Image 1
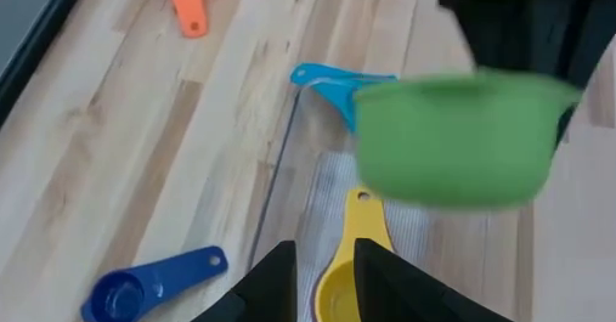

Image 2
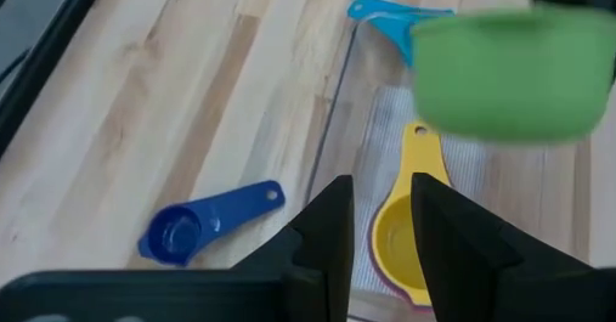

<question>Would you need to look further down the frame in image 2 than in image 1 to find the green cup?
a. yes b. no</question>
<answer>b.</answer>
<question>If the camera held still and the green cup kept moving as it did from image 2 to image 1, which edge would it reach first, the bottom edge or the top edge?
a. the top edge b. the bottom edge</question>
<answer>b.</answer>
